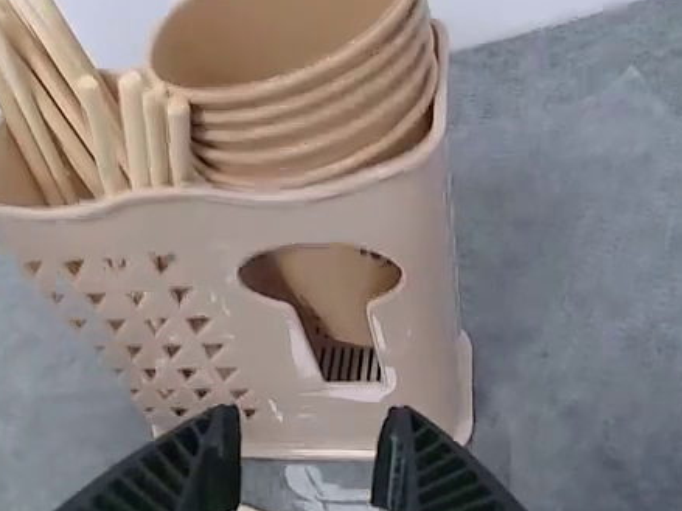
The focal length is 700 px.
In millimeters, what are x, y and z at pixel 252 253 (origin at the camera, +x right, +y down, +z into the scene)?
(-25, 0, 199)

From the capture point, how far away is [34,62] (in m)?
0.227

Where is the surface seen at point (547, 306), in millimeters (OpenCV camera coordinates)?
(96, 24, 332)

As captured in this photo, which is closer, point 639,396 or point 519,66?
point 639,396

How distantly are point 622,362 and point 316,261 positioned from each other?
0.166 m

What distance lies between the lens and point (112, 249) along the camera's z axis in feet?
0.676

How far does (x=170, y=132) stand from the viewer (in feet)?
0.560

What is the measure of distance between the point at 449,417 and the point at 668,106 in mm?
244

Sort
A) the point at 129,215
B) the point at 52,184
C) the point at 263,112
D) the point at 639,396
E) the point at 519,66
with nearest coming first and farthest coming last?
the point at 263,112 < the point at 129,215 < the point at 52,184 < the point at 639,396 < the point at 519,66

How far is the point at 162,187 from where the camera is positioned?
18.4 centimetres

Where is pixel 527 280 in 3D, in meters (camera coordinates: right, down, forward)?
(0.090, 0.012, 0.345)

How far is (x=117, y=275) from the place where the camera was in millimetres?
216

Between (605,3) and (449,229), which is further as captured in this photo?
(605,3)

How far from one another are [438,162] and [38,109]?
0.450ft

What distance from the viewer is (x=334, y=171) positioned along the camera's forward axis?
0.570ft

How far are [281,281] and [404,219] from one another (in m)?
0.052

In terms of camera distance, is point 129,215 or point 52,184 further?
point 52,184

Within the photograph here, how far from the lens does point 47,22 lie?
23.0 centimetres

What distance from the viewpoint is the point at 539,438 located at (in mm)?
287

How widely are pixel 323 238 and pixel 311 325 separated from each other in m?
0.058

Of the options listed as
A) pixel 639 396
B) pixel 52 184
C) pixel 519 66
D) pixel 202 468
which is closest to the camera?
pixel 202 468

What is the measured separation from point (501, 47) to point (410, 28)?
34.4 centimetres

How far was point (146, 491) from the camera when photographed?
0.331 ft
